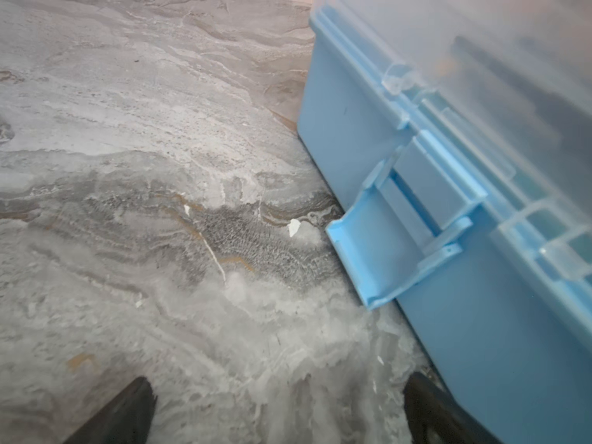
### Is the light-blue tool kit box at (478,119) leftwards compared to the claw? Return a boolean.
False

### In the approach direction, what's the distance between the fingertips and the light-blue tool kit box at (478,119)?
4.0 centimeters.

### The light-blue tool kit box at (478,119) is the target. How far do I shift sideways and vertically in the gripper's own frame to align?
7.3 centimeters right, then 8.2 centimeters up.

